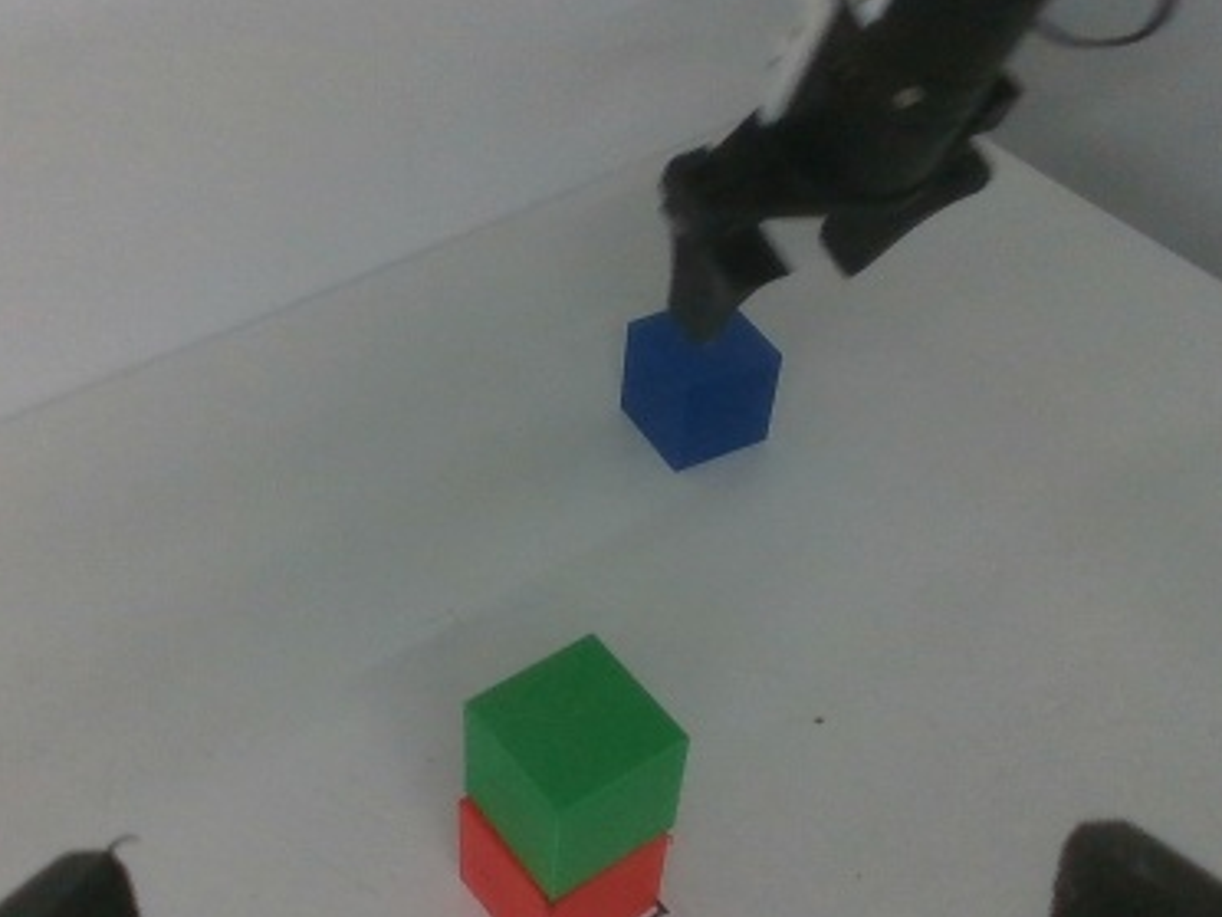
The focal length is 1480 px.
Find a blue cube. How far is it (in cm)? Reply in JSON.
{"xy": [698, 386], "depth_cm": 63.1}
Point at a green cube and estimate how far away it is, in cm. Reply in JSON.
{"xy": [573, 741], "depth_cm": 44.5}
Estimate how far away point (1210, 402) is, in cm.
68.2
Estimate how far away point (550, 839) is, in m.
0.44
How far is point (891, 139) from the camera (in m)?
0.47
